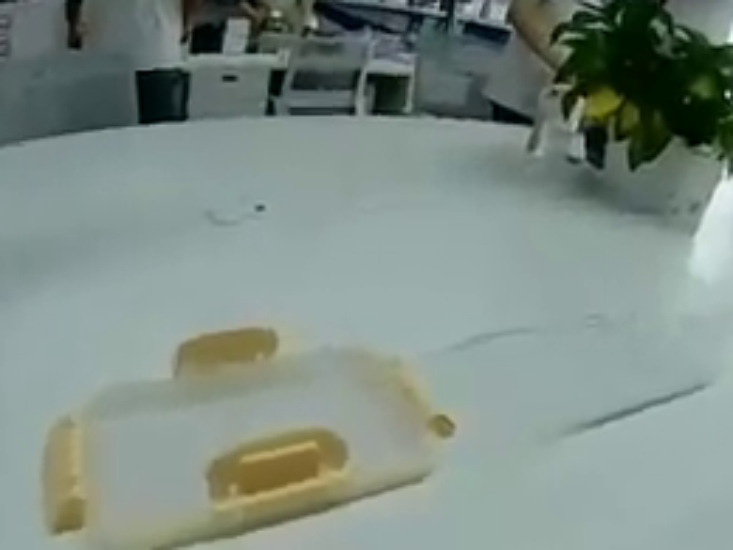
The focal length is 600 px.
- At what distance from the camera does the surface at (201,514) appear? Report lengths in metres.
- Around 0.232 m
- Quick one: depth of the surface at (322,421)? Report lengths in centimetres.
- Around 30.1 cm
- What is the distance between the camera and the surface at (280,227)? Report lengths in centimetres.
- Around 57.1 cm
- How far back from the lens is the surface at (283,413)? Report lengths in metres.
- Around 0.308 m
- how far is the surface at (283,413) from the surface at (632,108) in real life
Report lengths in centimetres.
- Around 66.2 cm
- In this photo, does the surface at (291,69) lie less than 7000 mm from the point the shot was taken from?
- Yes
